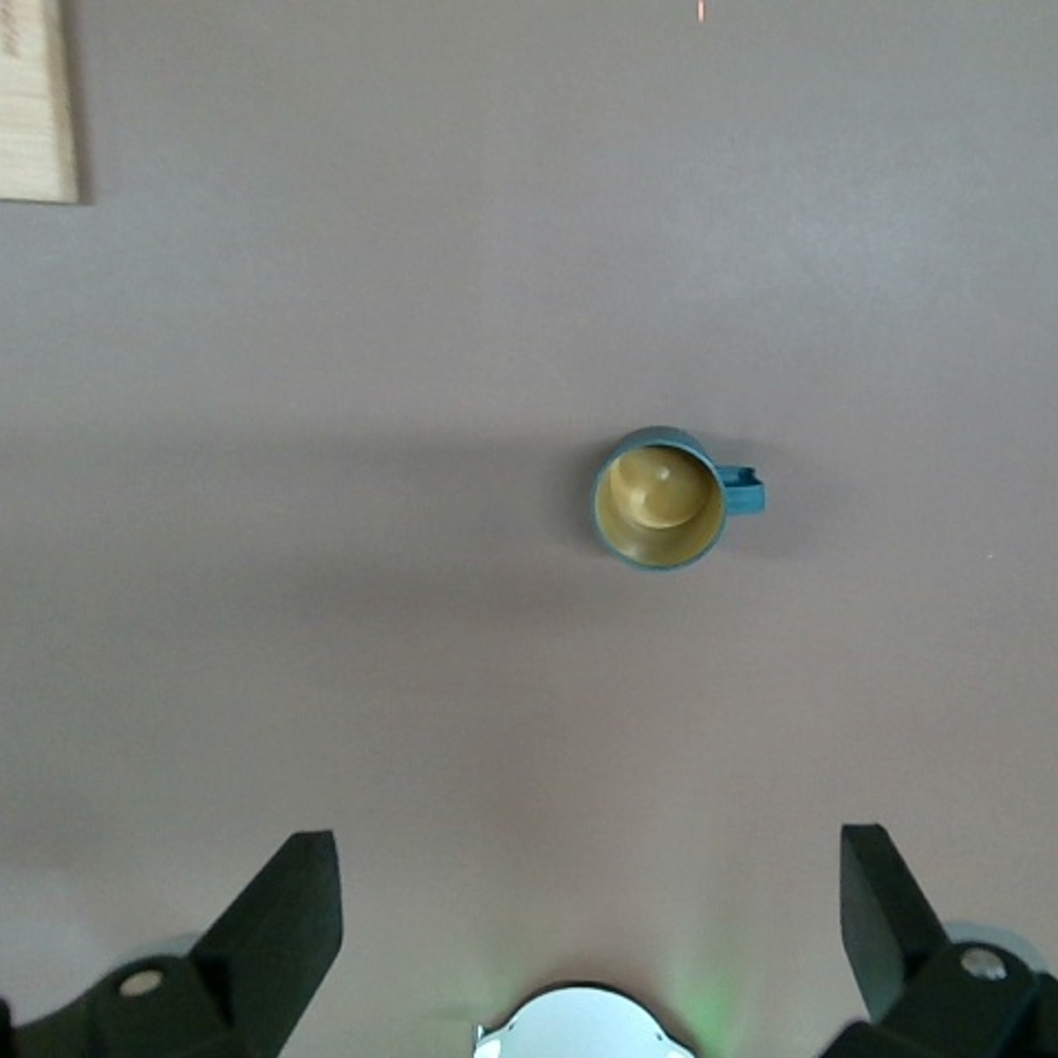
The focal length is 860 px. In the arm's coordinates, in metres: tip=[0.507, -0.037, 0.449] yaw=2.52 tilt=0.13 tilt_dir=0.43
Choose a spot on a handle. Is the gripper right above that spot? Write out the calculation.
Handle: at (741, 486)
Going straight down, the gripper lands at: (666, 472)
Offset right in the image ≈ 0.051 m
Offset up in the image ≈ -0.006 m
Image right, in the arm's axes = (cos(yaw), sin(yaw)) = (cos(2.52), sin(2.52)) = (-0.813, 0.582)
Image up, in the arm's axes = (-sin(yaw), cos(yaw)) = (-0.582, -0.813)
Move = offset right · image right + offset up · image up = 0.051 · (-0.813, 0.582) + (-0.006) · (-0.582, -0.813) = (-0.038, 0.035) m
Goal = tip + move = (0.507, -0.037) + (-0.038, 0.035) = (0.469, -0.002) m
Distance to move = √((-0.038)² + 0.035²) = 0.052 m
Lined up (within 0.02 m)? 0.052 ≥ 0.02, so no
